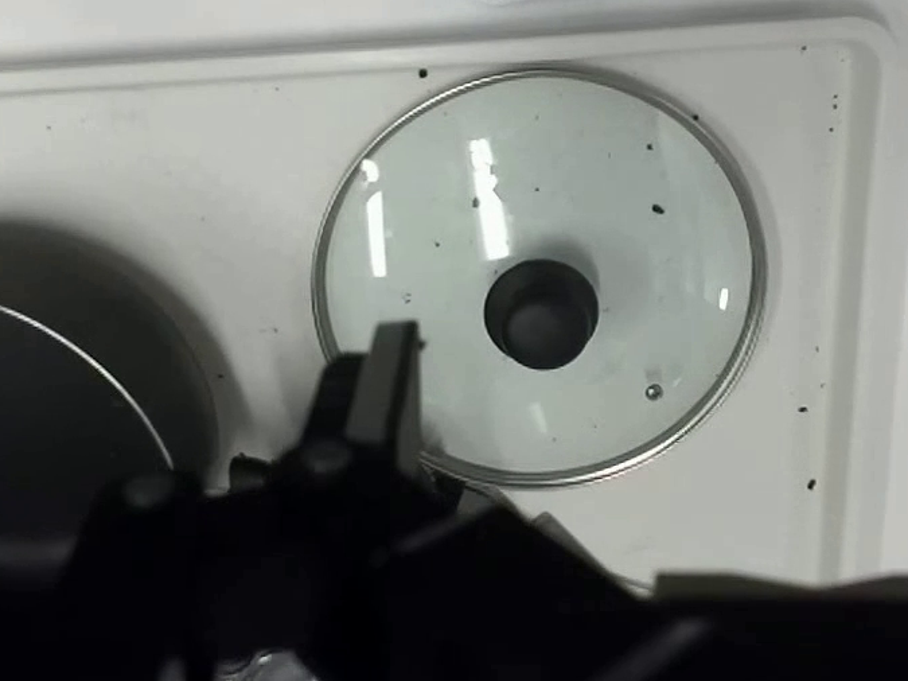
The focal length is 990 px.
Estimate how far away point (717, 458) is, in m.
0.584
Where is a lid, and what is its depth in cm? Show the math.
Location: (542, 226)
Edge pixels: (402, 117), (690, 428)
Size in pixels = √((690 - 402)² + (428 - 117)²) = 424 px
Actual size ≈ 24.4 cm
Distance from the camera = focal length · actual size / size in pixels = 990 · 24.4 / 424 = 57.0 cm
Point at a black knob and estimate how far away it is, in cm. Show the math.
Location: (542, 303)
Edge pixels: (510, 357), (571, 266)
Size in pixels = √((571 - 510)² + (357 - 266)²) = 110 px
Actual size ≈ 5.5 cm
Distance from the camera = focal length · actual size / size in pixels = 990 · 5.5 / 110 = 49.5 cm
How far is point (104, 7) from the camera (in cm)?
49.2
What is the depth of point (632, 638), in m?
0.082
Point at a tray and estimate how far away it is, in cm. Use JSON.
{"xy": [178, 155], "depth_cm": 51.8}
